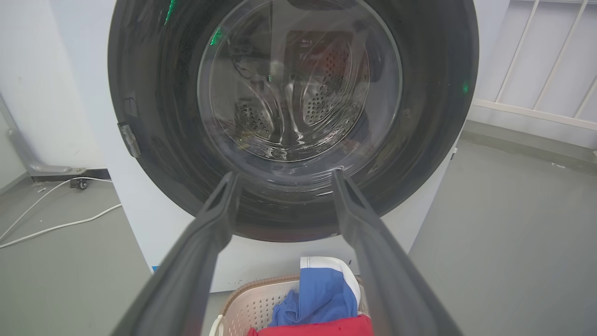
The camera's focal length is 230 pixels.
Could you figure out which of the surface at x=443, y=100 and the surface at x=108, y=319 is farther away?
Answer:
The surface at x=108, y=319
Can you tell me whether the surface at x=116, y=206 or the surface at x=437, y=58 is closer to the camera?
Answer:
The surface at x=437, y=58
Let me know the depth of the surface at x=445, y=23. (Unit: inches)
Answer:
10.9 inches
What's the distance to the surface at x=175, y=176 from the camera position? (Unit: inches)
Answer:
13.4 inches
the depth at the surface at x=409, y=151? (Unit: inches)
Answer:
14.7 inches
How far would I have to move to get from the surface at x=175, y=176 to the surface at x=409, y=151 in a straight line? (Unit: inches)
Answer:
14.6 inches
